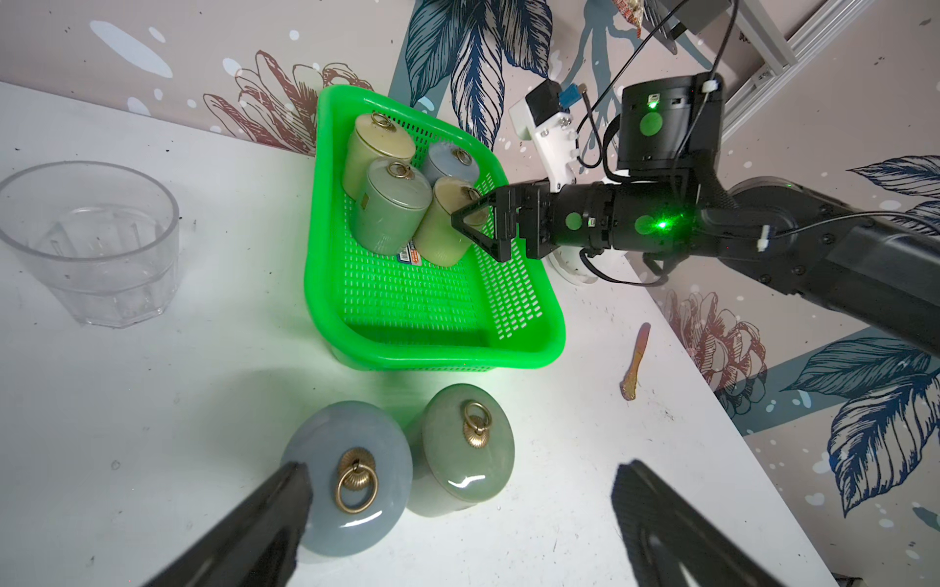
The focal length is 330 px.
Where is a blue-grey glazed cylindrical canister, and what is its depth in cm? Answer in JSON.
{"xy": [350, 445], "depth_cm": 20.0}
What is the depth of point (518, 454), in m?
0.359
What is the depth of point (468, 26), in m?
0.459
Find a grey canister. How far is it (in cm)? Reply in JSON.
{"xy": [389, 211], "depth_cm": 36.6}
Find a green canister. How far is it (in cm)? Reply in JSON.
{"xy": [461, 443], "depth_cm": 23.5}
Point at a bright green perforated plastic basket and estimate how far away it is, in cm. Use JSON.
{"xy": [471, 316], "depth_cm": 43.7}
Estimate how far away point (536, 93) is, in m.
0.299
